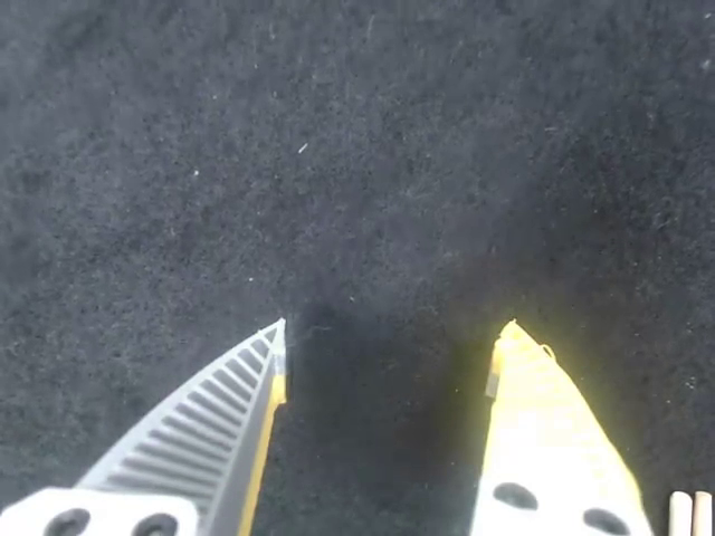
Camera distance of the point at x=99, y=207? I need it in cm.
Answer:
About 12.2 cm.
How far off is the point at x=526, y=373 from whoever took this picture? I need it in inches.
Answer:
Approximately 4.1 in.
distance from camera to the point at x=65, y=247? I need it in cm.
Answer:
Roughly 12.4 cm from the viewpoint.
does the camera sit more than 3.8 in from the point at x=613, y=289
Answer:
yes
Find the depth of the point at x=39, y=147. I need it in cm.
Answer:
I'd estimate 11.8 cm.
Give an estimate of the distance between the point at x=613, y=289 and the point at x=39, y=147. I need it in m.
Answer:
I get 0.147 m.
